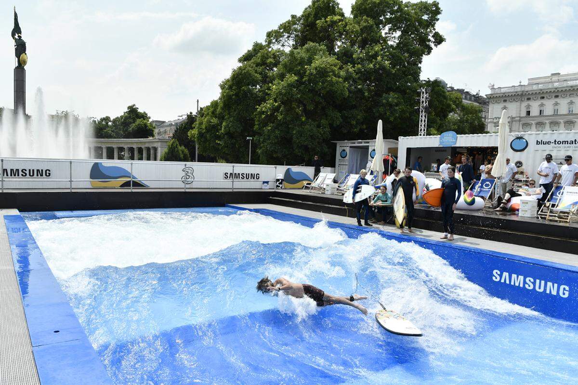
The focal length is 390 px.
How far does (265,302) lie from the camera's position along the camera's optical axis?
6.32 meters

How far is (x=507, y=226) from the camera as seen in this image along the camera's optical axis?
31.0ft

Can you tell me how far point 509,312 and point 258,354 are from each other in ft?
14.2

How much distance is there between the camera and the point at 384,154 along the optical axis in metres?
23.1

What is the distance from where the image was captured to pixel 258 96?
2853cm

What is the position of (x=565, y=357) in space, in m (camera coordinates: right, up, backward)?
(3.49, -2.08, -4.88)

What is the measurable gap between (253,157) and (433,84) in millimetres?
15072

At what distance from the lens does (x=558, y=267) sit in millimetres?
6688

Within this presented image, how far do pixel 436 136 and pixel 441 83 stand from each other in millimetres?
12827

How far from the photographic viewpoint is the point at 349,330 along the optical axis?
18.0 ft

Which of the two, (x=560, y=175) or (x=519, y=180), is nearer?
(x=560, y=175)

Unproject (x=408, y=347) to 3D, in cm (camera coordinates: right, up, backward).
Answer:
(154, -200, -497)

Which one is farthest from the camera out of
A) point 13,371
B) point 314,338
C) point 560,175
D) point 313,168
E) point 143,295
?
point 313,168

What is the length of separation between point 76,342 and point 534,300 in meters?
6.93

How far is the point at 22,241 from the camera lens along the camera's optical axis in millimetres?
7102

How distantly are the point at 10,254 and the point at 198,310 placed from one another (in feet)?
10.2

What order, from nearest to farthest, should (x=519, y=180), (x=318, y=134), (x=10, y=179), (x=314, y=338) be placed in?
(x=314, y=338) < (x=10, y=179) < (x=519, y=180) < (x=318, y=134)

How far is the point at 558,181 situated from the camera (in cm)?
1184

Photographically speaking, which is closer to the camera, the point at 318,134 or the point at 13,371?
the point at 13,371

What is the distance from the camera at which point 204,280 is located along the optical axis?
285 inches

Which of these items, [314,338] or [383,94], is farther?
[383,94]

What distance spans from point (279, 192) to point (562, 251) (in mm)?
11471

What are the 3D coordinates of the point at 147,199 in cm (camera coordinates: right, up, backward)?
(-549, -27, -1494)
